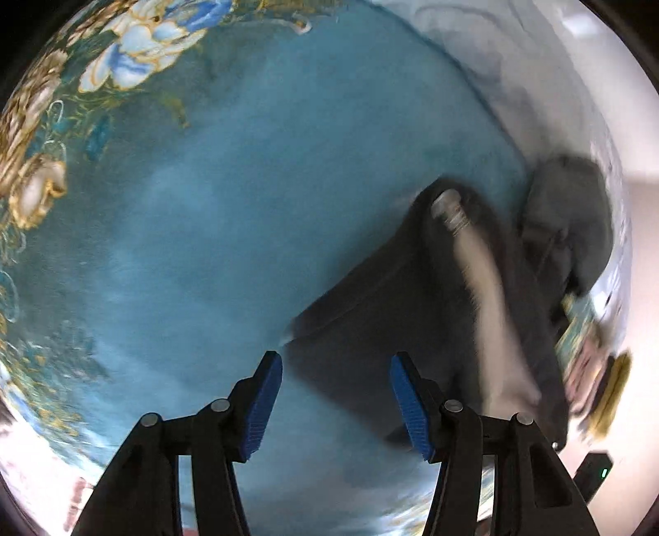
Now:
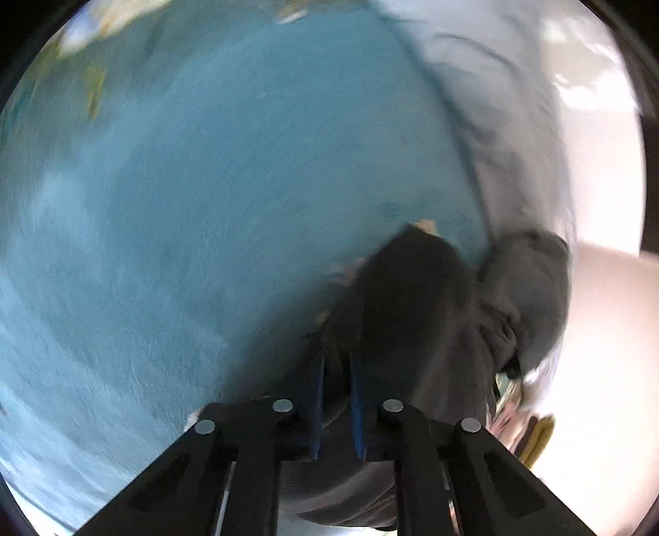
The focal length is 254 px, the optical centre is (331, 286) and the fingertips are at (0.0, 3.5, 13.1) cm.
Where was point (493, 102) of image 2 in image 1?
[487, 50]
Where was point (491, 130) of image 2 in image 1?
[494, 73]
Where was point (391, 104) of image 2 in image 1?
[407, 71]
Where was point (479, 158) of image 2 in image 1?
[494, 100]
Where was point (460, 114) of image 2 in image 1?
[464, 67]
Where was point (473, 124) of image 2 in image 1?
[478, 72]
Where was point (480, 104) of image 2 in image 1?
[477, 54]
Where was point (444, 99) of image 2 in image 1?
[450, 59]
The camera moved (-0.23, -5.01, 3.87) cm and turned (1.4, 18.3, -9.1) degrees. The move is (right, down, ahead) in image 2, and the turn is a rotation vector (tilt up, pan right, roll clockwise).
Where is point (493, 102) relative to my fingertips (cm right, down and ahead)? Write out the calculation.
Same point in image 1: (487, 50)
Lens distortion: too large to triangulate
Estimated depth ≈ 15.9 cm
Right of the camera ≈ 15.7 cm
Down from the camera ≈ -17.9 cm
From the fingertips = (right, down, depth) − fingertips = (15.7, -17.9, 15.9) − (0.0, 3.5, 13.1) = (15.7, -21.4, 2.8) cm
Between the fingers? no
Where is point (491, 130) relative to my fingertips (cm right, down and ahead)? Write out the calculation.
Same point in image 1: (494, 73)
Lens distortion: too large to triangulate
Estimated depth ≈ 18.2 cm
Right of the camera ≈ 16.2 cm
Down from the camera ≈ -15.9 cm
From the fingertips = (right, down, depth) − fingertips = (16.2, -15.9, 18.2) − (0.0, 3.5, 13.1) = (16.2, -19.4, 5.1) cm
Between the fingers? no
